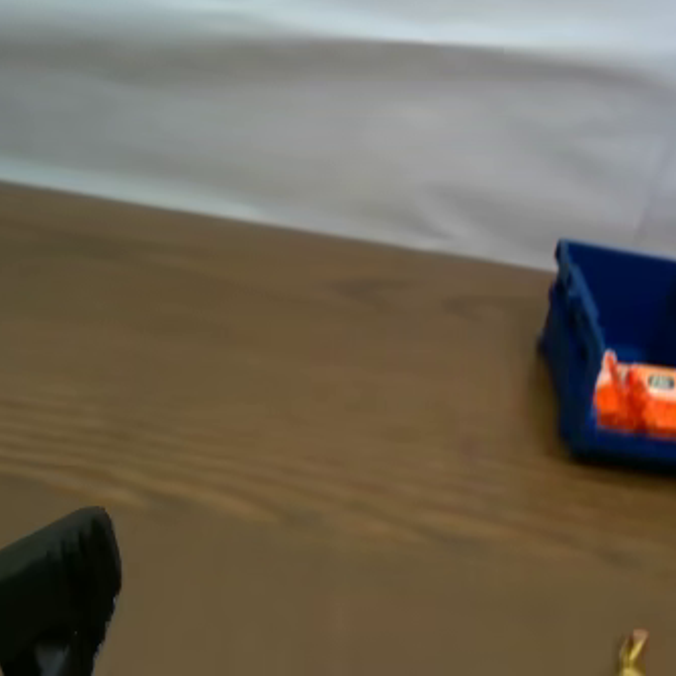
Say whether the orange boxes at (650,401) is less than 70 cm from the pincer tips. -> Yes
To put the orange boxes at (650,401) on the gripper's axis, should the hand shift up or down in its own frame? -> Down
